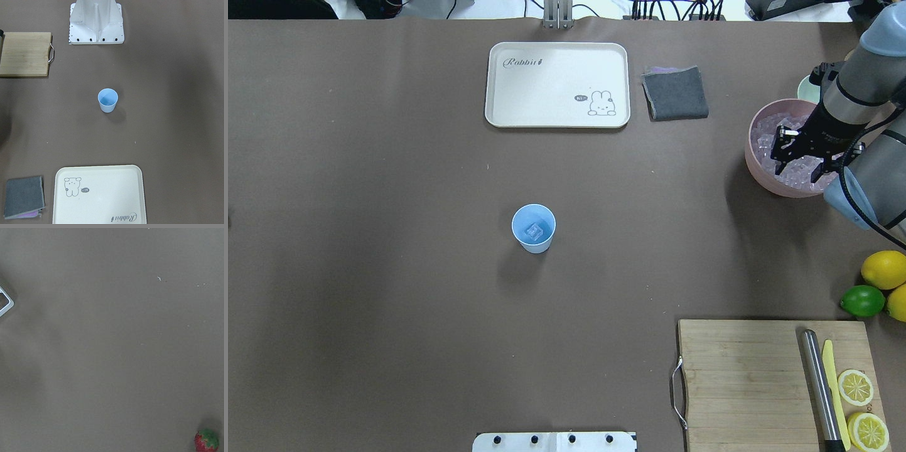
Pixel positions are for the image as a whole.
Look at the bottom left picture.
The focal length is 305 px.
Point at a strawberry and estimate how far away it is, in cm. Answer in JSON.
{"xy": [206, 442], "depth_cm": 38.8}
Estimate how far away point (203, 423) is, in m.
0.42
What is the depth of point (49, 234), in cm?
49.1
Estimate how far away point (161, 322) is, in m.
0.45
